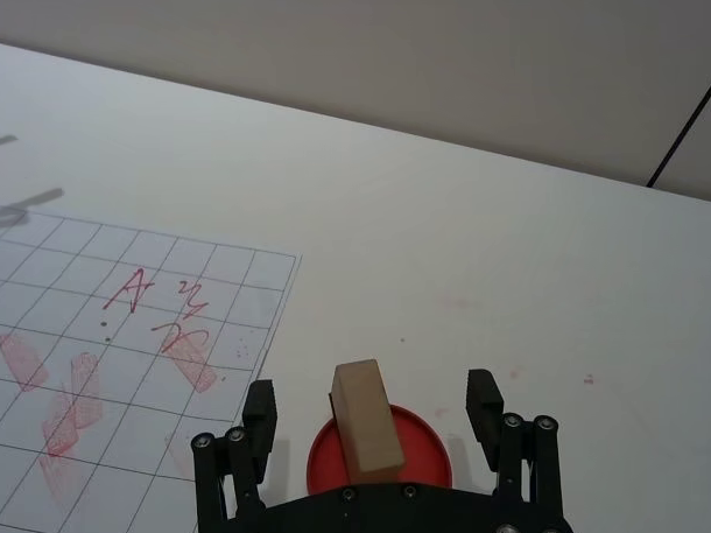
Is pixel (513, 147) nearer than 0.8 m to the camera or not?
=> Yes.
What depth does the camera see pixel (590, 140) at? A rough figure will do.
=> Judging by eye, pixel (590, 140) is 0.40 m from the camera.
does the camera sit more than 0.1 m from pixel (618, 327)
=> Yes.
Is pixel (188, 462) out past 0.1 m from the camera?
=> Yes.
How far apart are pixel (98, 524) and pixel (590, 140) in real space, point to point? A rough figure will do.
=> Taking depth into account, pixel (98, 524) and pixel (590, 140) are 0.44 m apart.
